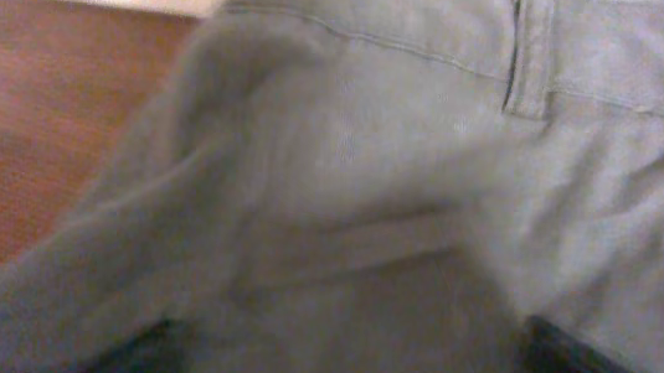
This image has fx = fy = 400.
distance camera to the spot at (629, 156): 0.105 m
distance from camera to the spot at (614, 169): 0.105 m
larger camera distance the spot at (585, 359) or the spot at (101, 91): the spot at (101, 91)
